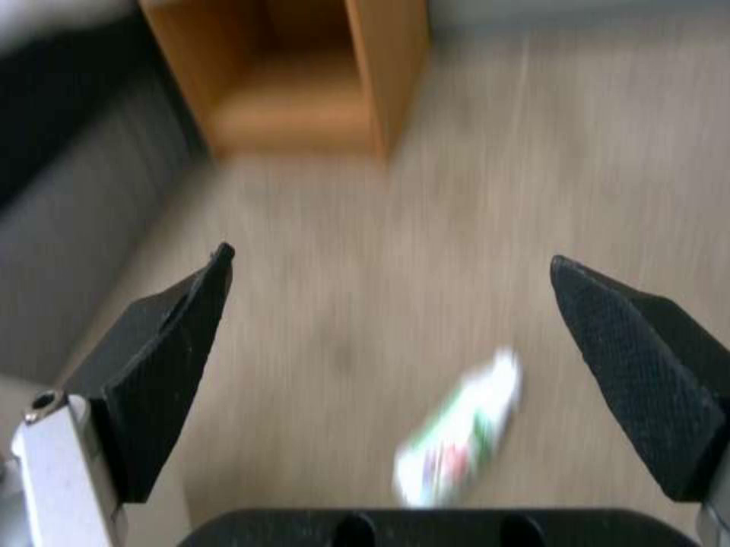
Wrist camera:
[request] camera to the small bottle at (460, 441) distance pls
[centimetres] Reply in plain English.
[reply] The depth of the small bottle at (460, 441) is 29.0 cm.
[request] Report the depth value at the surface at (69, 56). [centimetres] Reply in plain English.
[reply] The depth of the surface at (69, 56) is 56.0 cm.
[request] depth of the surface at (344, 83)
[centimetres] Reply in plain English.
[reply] From the lens, the surface at (344, 83) is about 63.5 cm away.
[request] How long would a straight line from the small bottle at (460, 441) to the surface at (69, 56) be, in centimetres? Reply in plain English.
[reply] The distance separating the small bottle at (460, 441) and the surface at (69, 56) is roughly 68.4 cm.
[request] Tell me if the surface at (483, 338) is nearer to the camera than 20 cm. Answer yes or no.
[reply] no
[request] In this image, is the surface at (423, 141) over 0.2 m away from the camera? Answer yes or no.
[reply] yes
